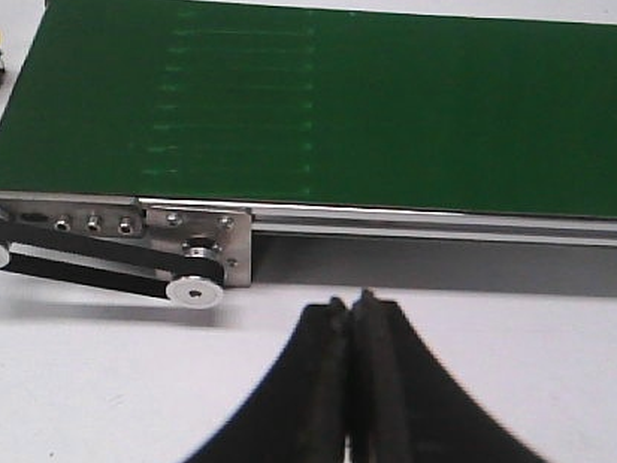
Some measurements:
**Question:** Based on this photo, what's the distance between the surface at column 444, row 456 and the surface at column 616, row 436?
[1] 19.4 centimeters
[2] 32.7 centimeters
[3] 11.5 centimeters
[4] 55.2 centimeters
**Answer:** 2

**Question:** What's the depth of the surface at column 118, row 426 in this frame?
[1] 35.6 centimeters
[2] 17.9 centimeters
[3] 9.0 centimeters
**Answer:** 1

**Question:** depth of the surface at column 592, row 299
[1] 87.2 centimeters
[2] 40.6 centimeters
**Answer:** 2

